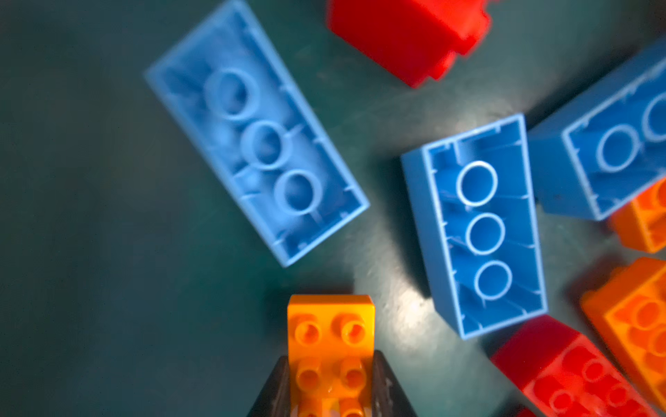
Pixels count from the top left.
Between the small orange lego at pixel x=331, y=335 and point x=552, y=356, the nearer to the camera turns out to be the small orange lego at pixel x=331, y=335.
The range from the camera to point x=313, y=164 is 8.0 centimetres.
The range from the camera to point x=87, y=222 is 9.2 centimetres.
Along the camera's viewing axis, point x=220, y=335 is 10.3 centimetres out.
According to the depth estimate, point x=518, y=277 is 9.0 centimetres from the camera.
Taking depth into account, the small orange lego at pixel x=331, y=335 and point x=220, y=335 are 5.5 centimetres apart.
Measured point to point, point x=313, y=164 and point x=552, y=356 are 12.7 centimetres apart.
